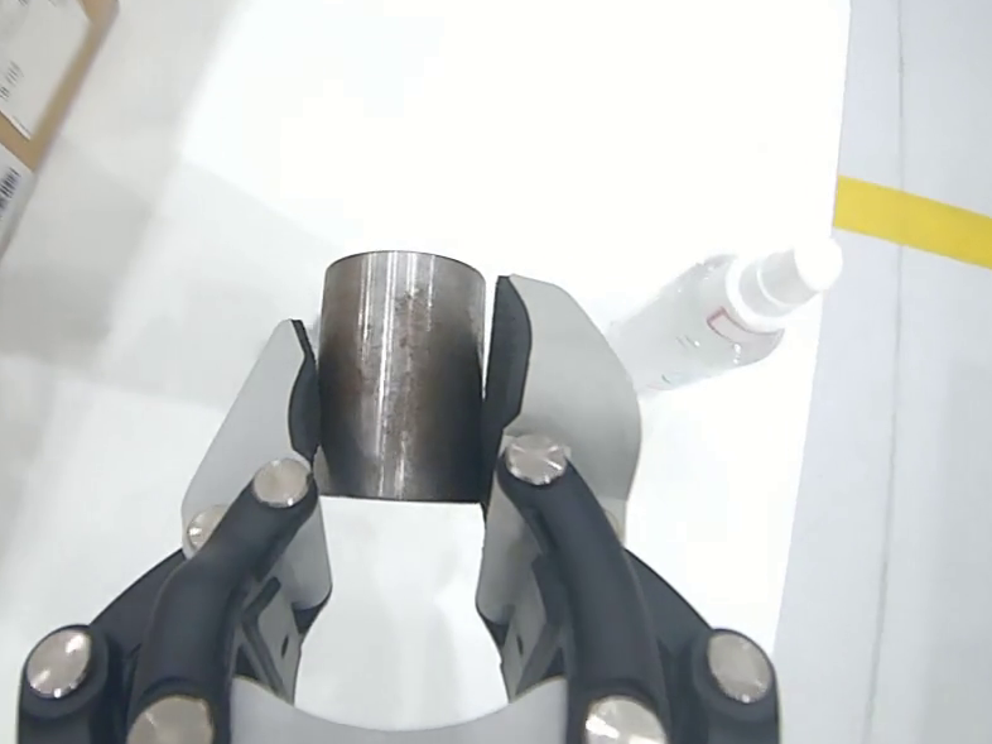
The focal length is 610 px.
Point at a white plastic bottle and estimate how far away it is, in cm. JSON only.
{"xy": [722, 315], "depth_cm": 19.2}
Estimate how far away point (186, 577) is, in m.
0.074
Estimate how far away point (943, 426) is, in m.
0.864
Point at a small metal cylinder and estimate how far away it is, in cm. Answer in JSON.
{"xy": [401, 320], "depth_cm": 10.4}
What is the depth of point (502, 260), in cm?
30.3
